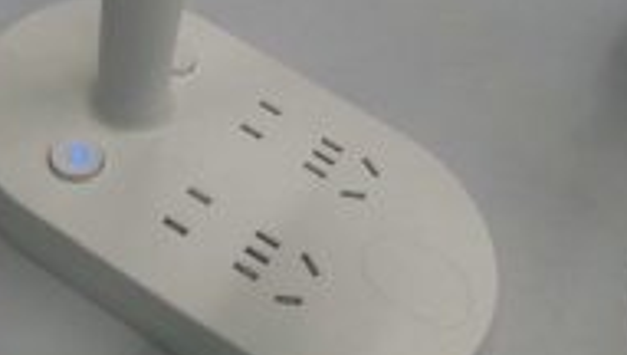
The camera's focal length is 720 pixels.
Input: From this vantage point, how far off is the spot at pixel 533,103? Measure in millimetres.
Output: approx. 325mm
Input: From this vantage point, how far off is the spot at pixel 320,284? Measure in millimetres.
Output: approx. 207mm
Input: From this vantage point, how far off is the spot at pixel 274,333? Measure in millimetres.
Output: approx. 195mm
Input: From this vantage point, how far off is the spot at pixel 379,142? Measure in millimetres.
Output: approx. 244mm
Input: From this vantage point, how far off is the spot at pixel 277,287? Measure in millimetres.
Output: approx. 203mm
Input: From this vantage point, how far off is the spot at pixel 54,169? Measure in millimetres.
Output: approx. 202mm
Input: Distance from the spot at pixel 533,103 to the spot at pixel 320,284? Measure in millimetres.
Output: approx. 164mm
Input: From the viewpoint of this shot, is the spot at pixel 451,34 under 700mm away?
Output: yes
